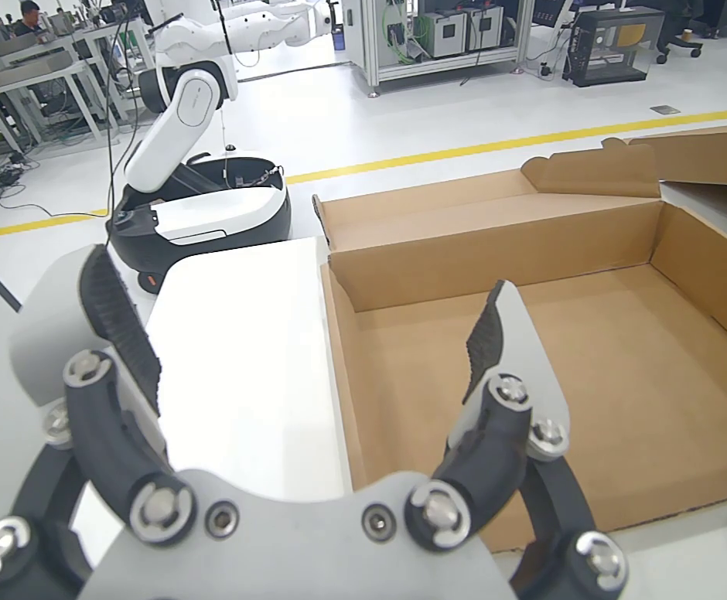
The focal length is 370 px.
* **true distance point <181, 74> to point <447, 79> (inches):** 95.9
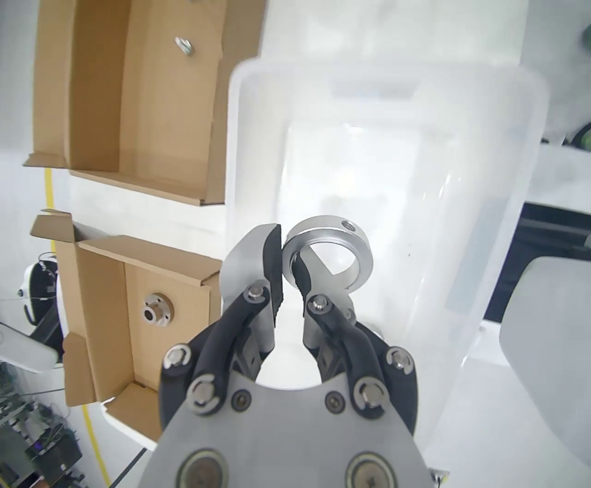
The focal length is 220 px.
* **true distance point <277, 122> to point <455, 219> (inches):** 8.5
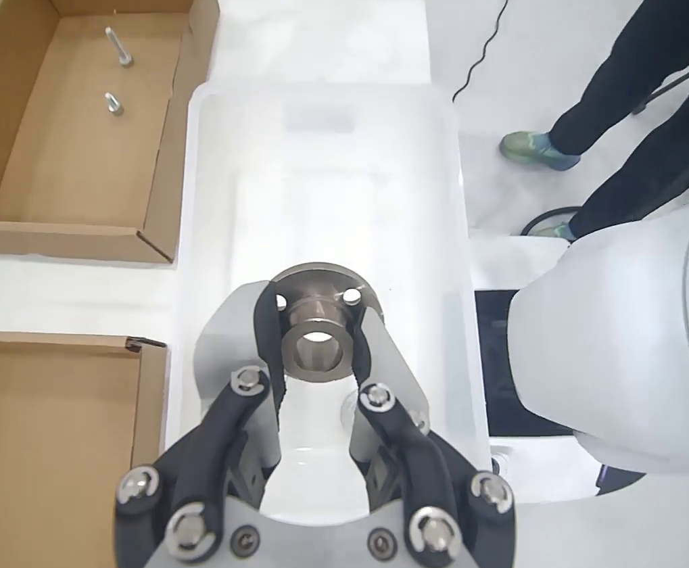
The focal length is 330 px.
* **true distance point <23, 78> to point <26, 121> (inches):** 1.9
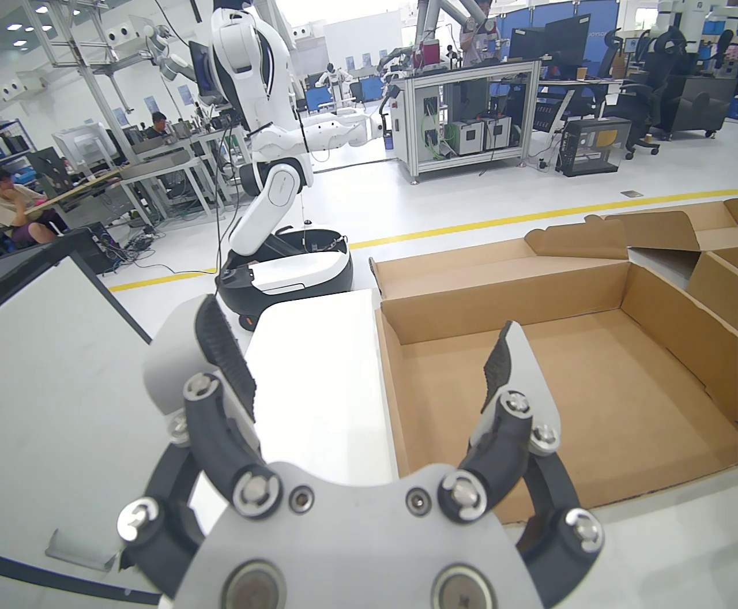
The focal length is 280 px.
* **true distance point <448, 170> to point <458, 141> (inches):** 12.3
